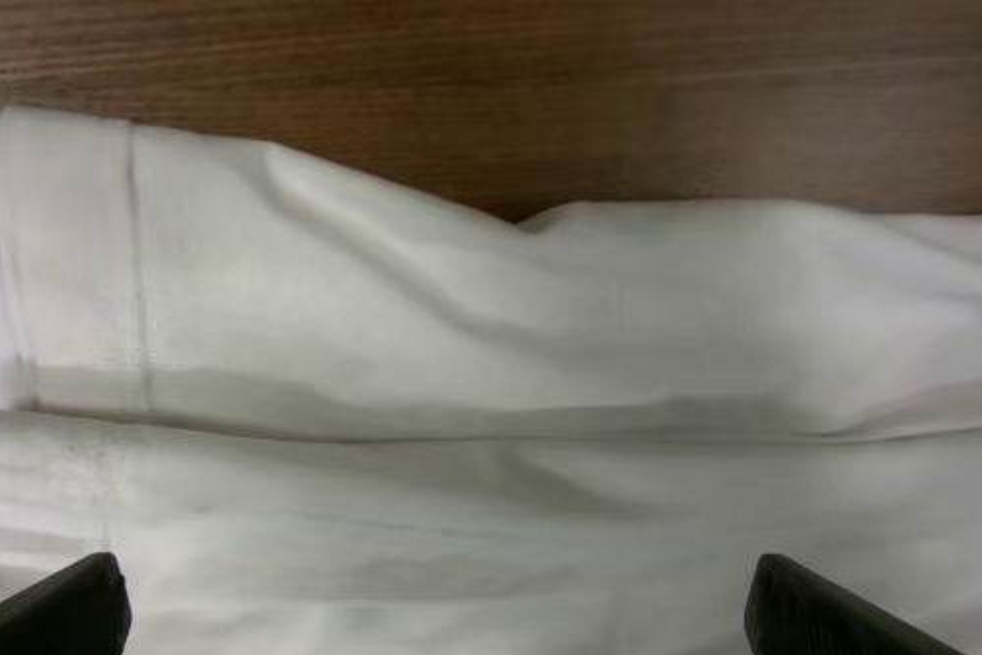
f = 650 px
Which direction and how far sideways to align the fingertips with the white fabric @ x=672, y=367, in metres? right: 0.072 metres
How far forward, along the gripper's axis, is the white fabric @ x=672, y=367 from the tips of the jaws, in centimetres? 11.0 centimetres
